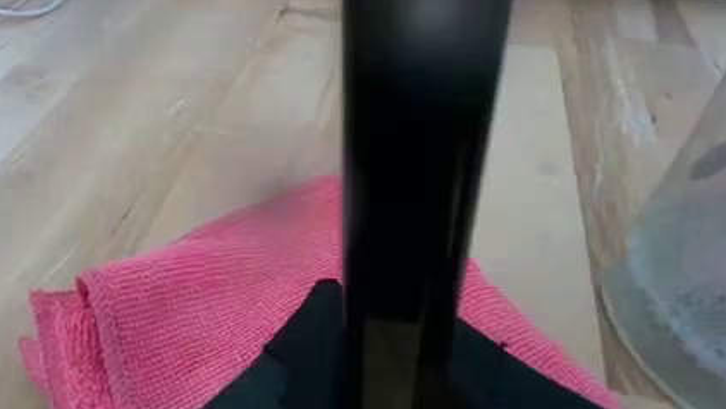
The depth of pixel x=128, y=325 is 169 mm.
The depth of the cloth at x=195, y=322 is 178 mm.
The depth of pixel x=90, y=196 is 237 mm.
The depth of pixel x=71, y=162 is 251 mm.
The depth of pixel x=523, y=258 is 228 mm.
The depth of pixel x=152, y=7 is 360 mm.
